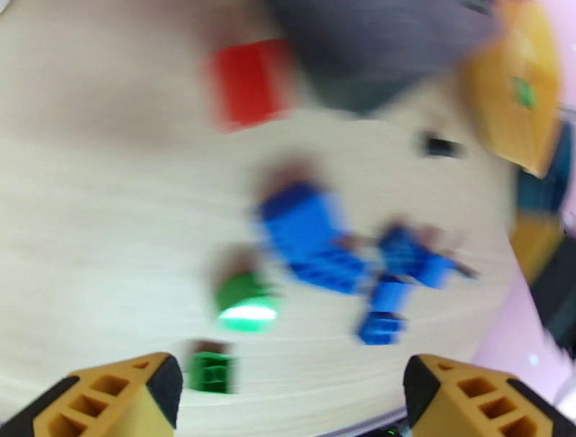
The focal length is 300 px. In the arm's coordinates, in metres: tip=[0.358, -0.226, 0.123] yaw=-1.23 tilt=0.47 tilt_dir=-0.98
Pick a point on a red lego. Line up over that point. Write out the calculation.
Red lego: pixel (248, 83)
Going straight down, the gripper lands at: (211, 242)
Offset right in the picture ~ 0.015 m
Offset up in the picture ~ 0.093 m
Picture right, in the arm's axes = (cos(yaw), sin(yaw)) = (cos(-1.23), sin(-1.23)) = (0.334, -0.942)
Picture up, in the arm's axes = (-sin(yaw), cos(yaw)) = (0.942, 0.334)
Move = offset right * picture right + offset up * picture up = 0.015 * (0.334, -0.942) + 0.093 * (0.942, 0.334) = (0.093, 0.017) m
Target = tip + move = (0.358, -0.226) + (0.093, 0.017) = (0.451, -0.209) m
Length of the move = sqrt(0.093**2 + 0.017**2) = 0.095 m
Lined up already (within 0.02 m)? 0.095 >= 0.02, so no
